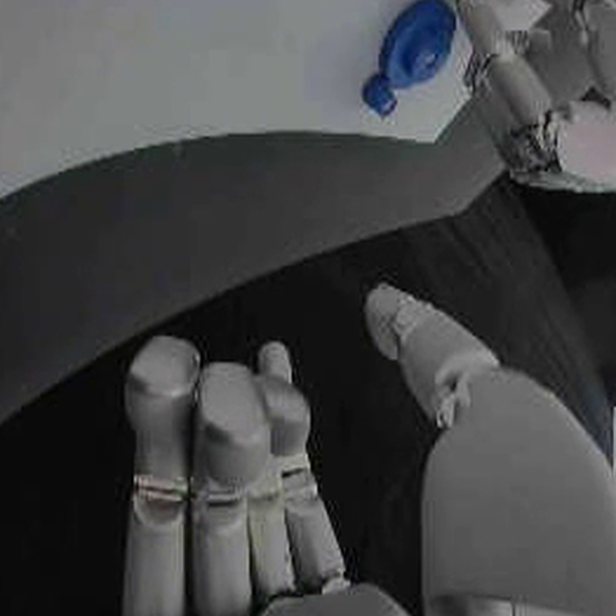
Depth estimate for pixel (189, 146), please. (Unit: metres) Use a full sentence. Pixel (189, 146) sits 0.179 m from the camera.
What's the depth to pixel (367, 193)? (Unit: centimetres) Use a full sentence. The camera is separated from pixel (367, 193) by 38.7 cm.
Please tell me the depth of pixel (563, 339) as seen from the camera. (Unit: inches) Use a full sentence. Pixel (563, 339) appears at a camera distance of 64.0 in.
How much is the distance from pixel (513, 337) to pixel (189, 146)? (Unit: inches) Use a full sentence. Pixel (513, 337) and pixel (189, 146) sit about 67.0 in from each other.
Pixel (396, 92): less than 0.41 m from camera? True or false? true
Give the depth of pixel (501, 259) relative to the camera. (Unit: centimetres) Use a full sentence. Pixel (501, 259) sits 159.4 cm from the camera.
